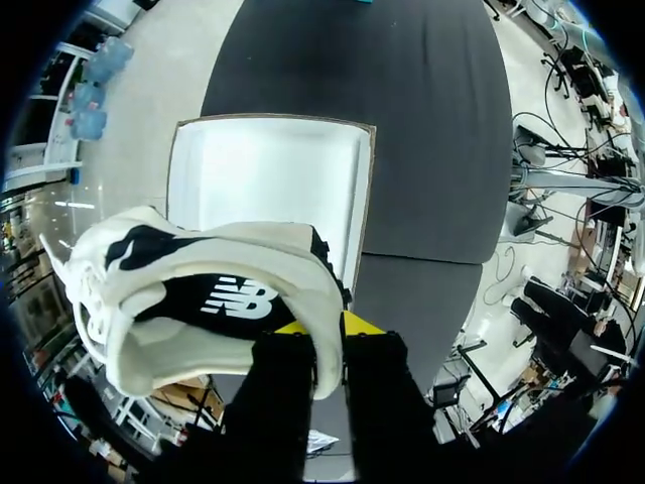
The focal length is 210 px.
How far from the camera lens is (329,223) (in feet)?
1.223

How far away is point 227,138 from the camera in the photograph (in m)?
0.306

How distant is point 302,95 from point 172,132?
122.9 centimetres

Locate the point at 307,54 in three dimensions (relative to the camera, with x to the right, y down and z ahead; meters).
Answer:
(-0.036, -0.345, 0.291)

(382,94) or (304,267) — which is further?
(382,94)

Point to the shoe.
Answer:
(203, 304)

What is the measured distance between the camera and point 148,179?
40.62 inches

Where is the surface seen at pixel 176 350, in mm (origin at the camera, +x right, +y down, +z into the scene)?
(-97, 73, 97)

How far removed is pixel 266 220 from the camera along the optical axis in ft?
1.185

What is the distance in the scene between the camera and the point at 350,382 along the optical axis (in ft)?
0.201

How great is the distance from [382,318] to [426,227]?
0.216m

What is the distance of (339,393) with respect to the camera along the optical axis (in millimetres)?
504

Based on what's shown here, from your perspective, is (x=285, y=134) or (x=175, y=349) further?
(x=285, y=134)

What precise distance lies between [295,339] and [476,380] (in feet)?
10.002

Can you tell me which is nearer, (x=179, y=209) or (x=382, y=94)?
(x=179, y=209)

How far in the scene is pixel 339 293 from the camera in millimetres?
117

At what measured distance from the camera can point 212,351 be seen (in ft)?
0.342

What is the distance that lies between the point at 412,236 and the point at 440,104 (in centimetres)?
28.3
